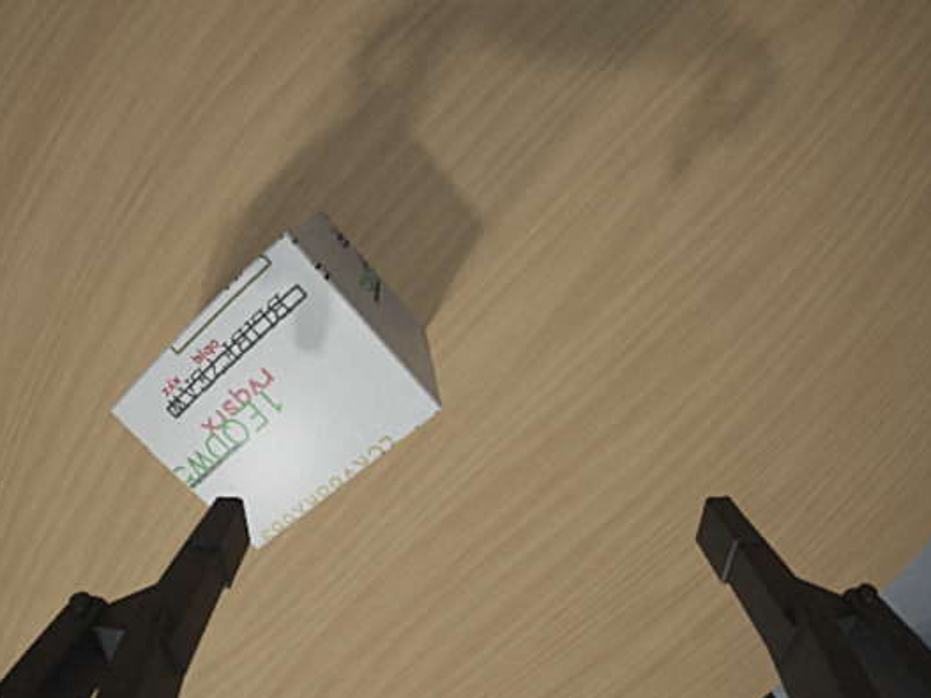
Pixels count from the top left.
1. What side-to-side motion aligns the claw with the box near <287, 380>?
left by 2.2 inches
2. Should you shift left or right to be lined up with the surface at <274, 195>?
left
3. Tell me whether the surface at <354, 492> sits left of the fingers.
yes
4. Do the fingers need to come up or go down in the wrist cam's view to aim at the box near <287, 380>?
up
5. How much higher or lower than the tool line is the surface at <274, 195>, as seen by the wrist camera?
up by 2.7 inches
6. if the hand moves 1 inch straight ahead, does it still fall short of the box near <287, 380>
yes
